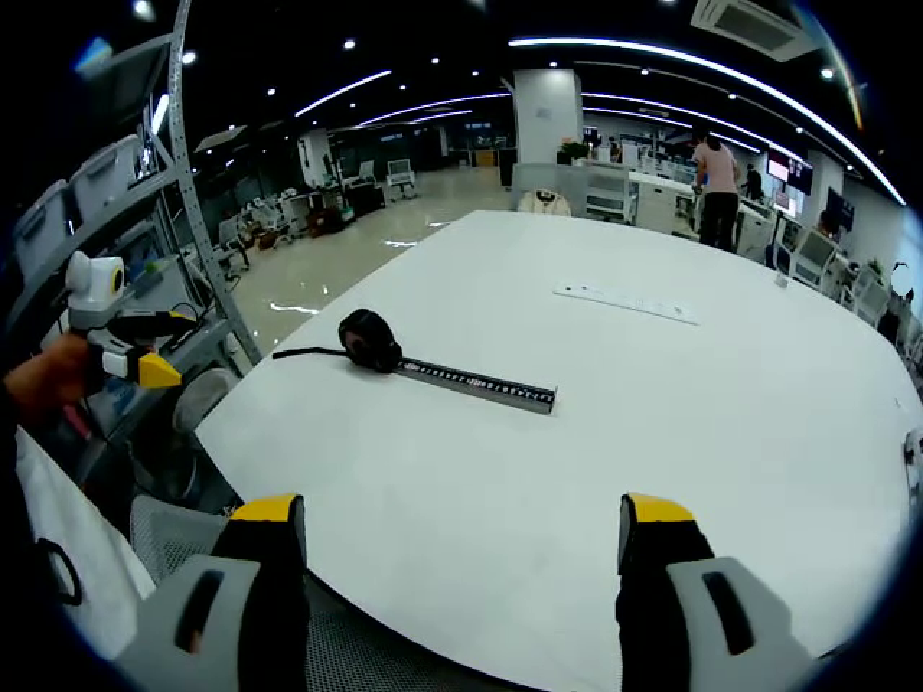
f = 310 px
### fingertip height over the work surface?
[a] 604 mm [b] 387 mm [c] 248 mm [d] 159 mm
d

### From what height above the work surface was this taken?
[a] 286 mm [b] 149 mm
a

